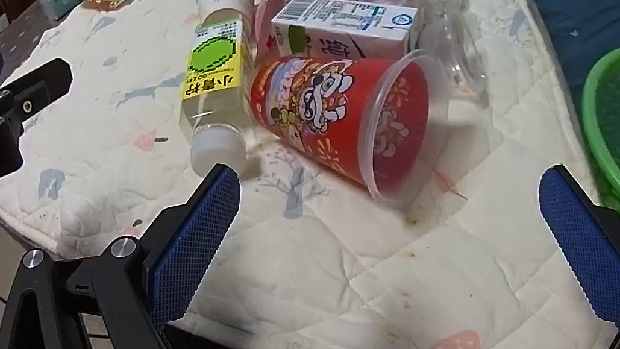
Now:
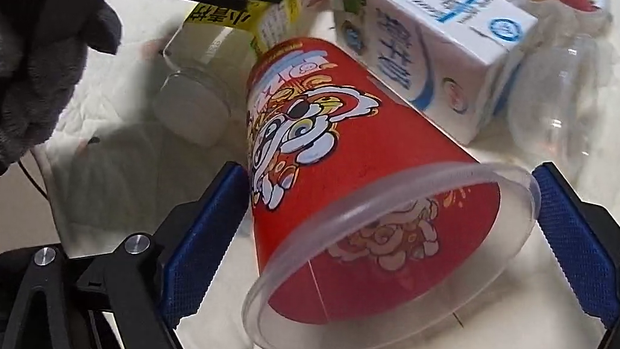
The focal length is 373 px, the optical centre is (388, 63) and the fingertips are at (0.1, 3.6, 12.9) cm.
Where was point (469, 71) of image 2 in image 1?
[391, 48]
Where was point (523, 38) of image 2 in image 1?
[414, 22]
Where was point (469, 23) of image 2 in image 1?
[380, 24]
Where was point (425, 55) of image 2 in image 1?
[360, 53]
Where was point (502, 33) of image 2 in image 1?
[402, 22]
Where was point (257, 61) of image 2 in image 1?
[250, 94]
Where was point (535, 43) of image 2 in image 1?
[421, 25]
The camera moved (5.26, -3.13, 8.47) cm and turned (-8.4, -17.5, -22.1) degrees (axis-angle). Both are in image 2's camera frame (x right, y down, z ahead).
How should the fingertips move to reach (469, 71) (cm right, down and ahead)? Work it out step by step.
Same point in image 1: (391, 48)
Lens distortion: small
Corrected for the turn = (391, 48) rotated by (8.4, 17.5, 22.1) degrees = (524, 17)
Disparity in x = 524 − 469 = 55 px
Pixels from centre = 524 − 388 = 136 px
Depth = (focal length × move right − pixels from centre × move ahead) ÷ disparity = (373 × 5.26 − 136 × 8.47) ÷ 55 = (1961.98 − 1151.92) ÷ 55 = 810.06 ÷ 55 = 14.7 cm
Right of the camera = (x − centre x) × depth ÷ focal length = (469 − 388) × 14.7 ÷ 373 = 3.2 cm
Down from the camera = (y − centre y) × depth ÷ focal length = (71 − 63) × 14.7 ÷ 373 = 0.3 cm
Offset = (right, down, depth) − fingertips = (3.2, 0.3, 14.7) − (0.1, 3.6, 12.9) = (3.1, -3.3, 1.8) cm
Is that point where the fingertips would close? no
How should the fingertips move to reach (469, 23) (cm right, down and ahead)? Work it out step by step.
Same point in image 1: (380, 24)
Lens distortion: small
Corrected for the turn = (380, 24) rotated by (8.4, 17.5, 22.1) degrees = (523, -12)
Disparity in x = 523 − 469 = 54 px
Pixels from centre = 523 − 388 = 135 px
Depth = (focal length × move right − pixels from centre × move ahead) ÷ disparity = (373 × 5.26 − 135 × 8.47) ÷ 54 = (1961.98 − 1143.45) ÷ 54 = 818.53 ÷ 54 = 15.2 cm
Right of the camera = (x − centre x) × depth ÷ focal length = (469 − 388) × 15.2 ÷ 373 = 3.3 cm
Down from the camera = (y − centre y) × depth ÷ focal length = (23 − 63) × 15.2 ÷ 373 = -1.6 cm
Offset = (right, down, depth) − fingertips = (3.3, -1.6, 15.2) − (0.1, 3.6, 12.9) = (3.2, -5.2, 2.3) cm
Is that point where the fingertips would close? no
